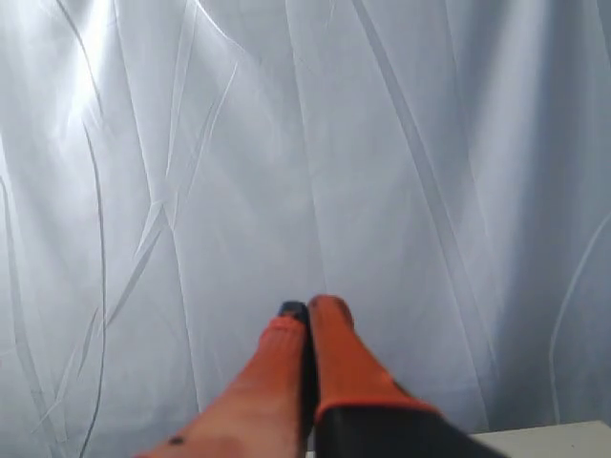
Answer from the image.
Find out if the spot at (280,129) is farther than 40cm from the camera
yes
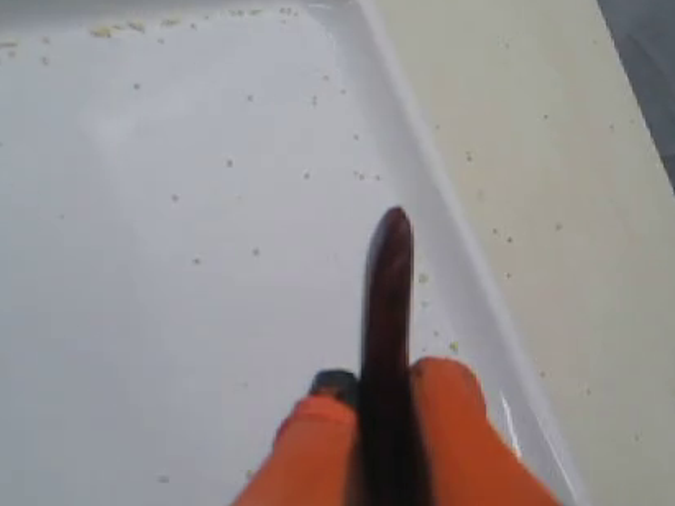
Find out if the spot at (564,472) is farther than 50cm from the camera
no
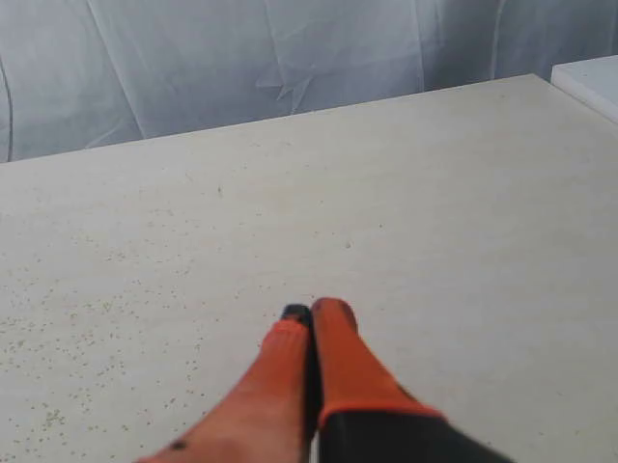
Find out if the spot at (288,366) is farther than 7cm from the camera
yes
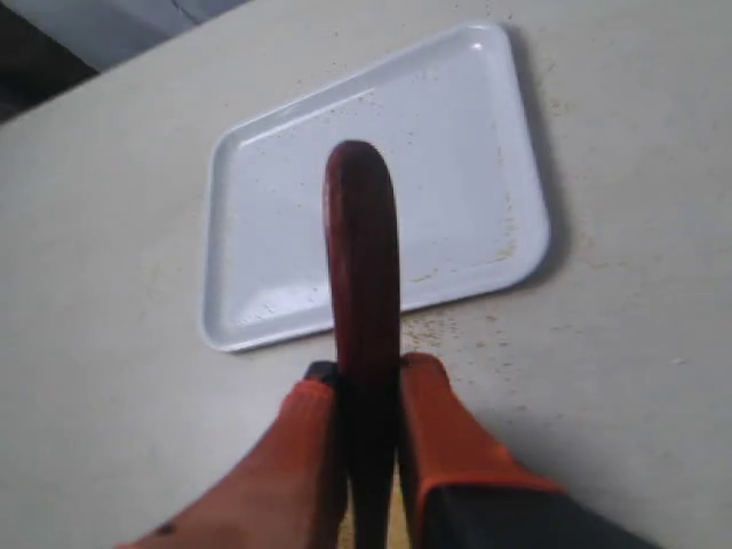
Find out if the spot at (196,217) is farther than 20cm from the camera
yes
